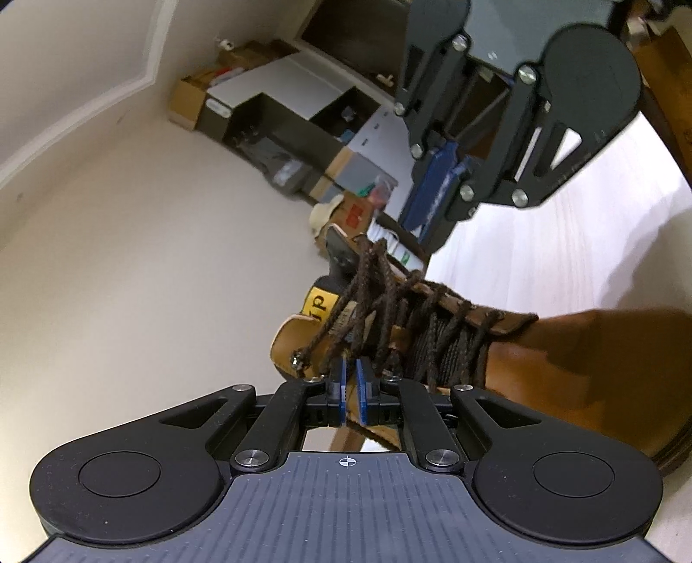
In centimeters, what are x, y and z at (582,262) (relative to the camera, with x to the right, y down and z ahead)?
(21.8, -2.2, 24.1)

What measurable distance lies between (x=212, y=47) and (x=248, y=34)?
1.831ft

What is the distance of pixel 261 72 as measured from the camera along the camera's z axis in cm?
233.5

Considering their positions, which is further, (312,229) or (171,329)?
(312,229)

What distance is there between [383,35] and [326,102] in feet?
3.816

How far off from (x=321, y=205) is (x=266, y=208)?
0.399m

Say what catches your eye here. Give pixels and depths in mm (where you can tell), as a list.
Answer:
- white table (541, 251): 306 mm
- tan leather boot (562, 355)

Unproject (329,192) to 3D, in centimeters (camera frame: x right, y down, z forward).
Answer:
(-14.6, -76.7, 258.5)

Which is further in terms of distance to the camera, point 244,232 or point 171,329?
point 244,232

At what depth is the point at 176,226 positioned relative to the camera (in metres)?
1.798

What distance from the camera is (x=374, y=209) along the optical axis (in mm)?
2280

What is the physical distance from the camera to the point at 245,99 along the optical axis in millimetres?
2078

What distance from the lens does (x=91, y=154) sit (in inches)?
61.47

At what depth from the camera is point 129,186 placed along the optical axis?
1.701 m

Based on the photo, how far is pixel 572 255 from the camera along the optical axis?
0.256 m

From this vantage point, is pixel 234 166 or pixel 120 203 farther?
pixel 234 166

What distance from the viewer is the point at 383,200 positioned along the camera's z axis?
92.23 inches

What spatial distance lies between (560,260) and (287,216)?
85.17 inches
